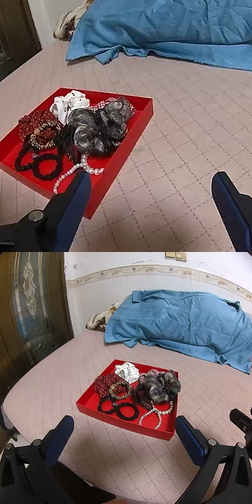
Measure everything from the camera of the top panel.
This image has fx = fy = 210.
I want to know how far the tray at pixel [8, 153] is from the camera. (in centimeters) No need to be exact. 37 cm
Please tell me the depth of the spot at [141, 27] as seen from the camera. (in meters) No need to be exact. 0.60 m
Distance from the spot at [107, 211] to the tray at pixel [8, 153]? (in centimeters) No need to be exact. 25 cm
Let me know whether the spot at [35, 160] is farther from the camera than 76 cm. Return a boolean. False
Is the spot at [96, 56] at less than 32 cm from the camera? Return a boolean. False
